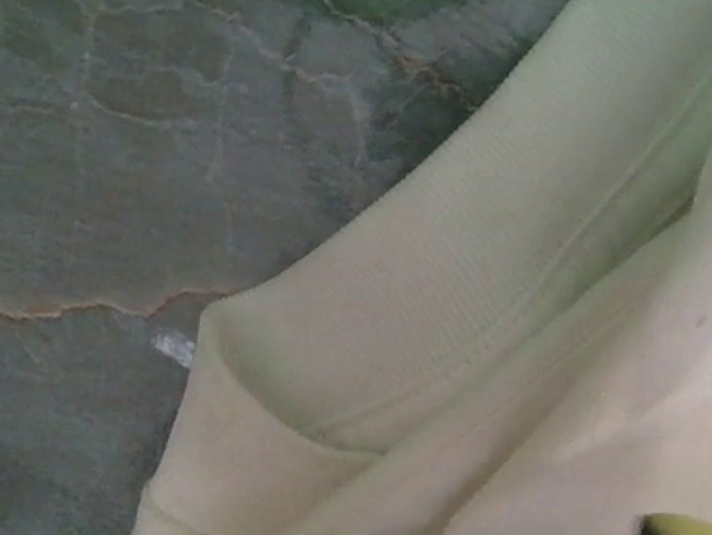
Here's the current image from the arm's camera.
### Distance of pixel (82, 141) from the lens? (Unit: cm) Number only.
12.0

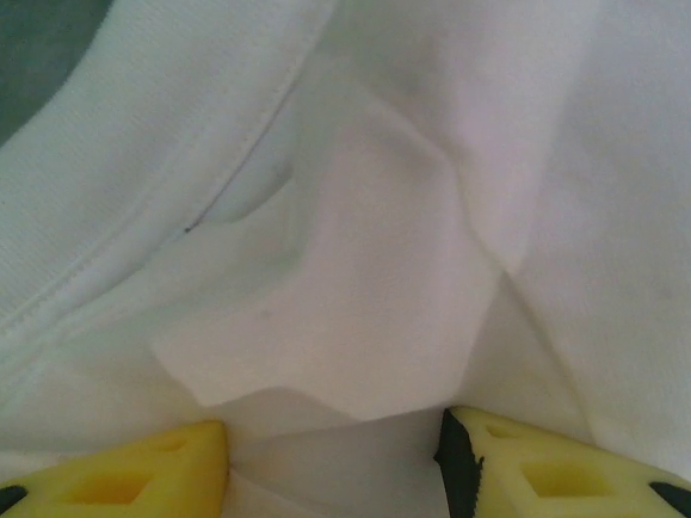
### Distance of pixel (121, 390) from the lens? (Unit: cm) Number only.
8.5

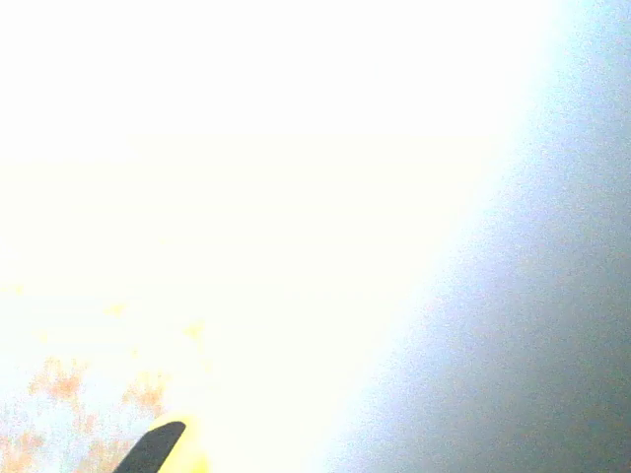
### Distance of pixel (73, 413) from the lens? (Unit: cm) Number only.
42.4

